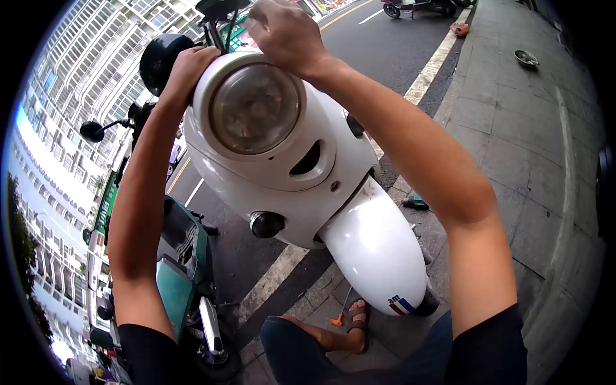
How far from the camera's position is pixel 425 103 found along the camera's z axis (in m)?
1.074

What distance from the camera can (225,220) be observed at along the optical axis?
1.732 m

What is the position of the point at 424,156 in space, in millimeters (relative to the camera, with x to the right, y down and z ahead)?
(108, -33, 164)

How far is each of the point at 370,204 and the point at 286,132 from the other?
0.237 meters

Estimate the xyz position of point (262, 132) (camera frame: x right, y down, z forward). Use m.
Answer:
(-0.070, -0.086, 0.273)

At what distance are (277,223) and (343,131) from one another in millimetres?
220

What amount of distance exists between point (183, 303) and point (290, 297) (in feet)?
1.886

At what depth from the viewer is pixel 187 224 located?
1300mm

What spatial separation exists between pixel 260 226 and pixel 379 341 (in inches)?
28.00

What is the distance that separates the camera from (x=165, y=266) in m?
0.786

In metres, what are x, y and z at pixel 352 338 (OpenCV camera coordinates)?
(0.150, 0.522, 0.550)

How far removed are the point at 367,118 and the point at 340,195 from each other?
21.0 centimetres

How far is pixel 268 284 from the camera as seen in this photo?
3.538 ft

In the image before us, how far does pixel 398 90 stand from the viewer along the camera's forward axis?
1282 mm

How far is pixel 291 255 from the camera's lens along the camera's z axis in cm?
110.5

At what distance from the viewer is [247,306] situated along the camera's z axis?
42.40 inches

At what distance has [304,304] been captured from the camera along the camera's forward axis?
0.896m
